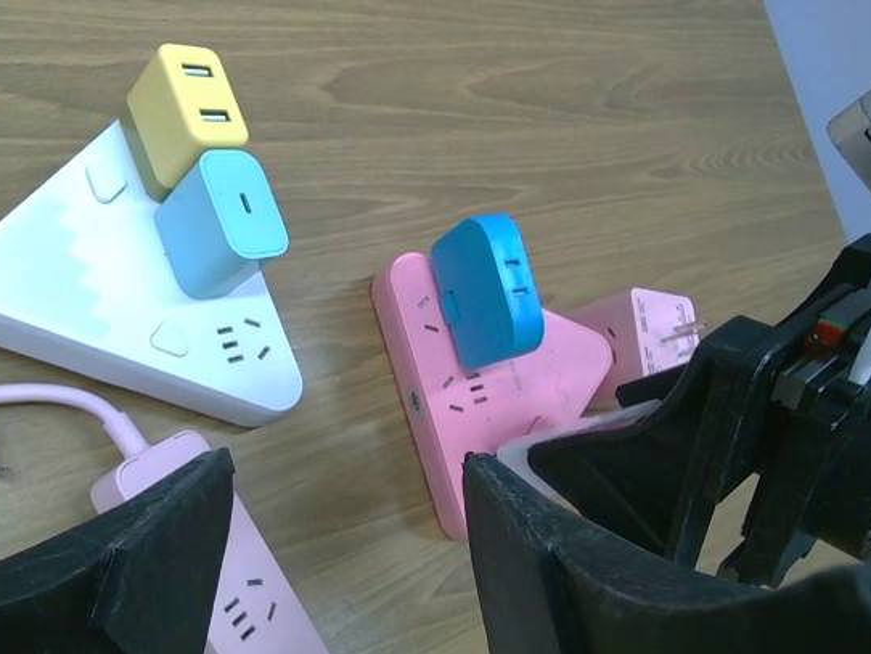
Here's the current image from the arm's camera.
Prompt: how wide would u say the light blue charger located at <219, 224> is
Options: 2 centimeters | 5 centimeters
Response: 5 centimeters

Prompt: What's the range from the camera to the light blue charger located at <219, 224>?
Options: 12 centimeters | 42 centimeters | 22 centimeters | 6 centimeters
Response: 22 centimeters

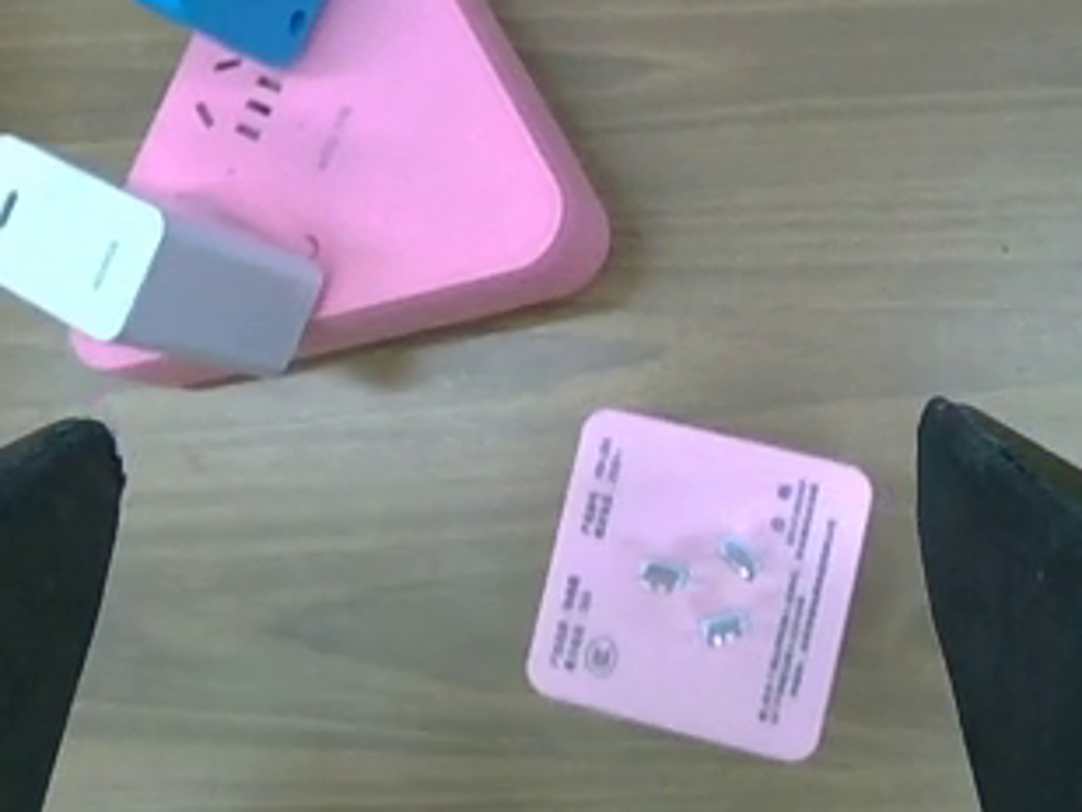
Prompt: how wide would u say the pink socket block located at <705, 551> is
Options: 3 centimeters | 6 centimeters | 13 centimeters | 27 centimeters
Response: 6 centimeters

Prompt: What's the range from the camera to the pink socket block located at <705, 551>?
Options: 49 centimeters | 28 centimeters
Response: 28 centimeters

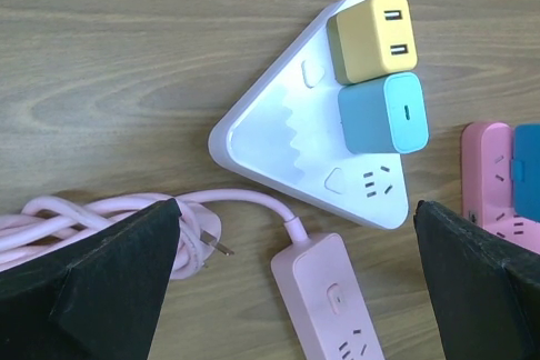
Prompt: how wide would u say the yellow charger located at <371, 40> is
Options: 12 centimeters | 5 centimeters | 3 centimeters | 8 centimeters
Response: 5 centimeters

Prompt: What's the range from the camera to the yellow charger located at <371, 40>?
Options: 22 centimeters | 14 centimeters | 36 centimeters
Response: 22 centimeters

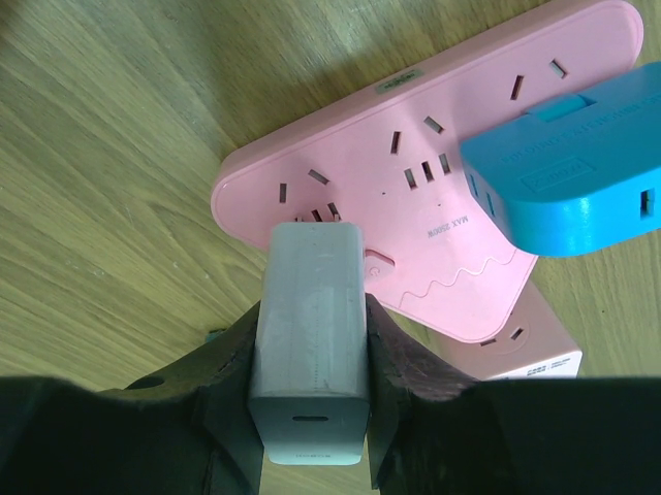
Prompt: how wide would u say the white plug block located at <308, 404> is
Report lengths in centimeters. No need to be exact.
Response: 3 centimeters

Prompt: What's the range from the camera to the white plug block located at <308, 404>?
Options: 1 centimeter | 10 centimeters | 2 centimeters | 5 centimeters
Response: 10 centimeters

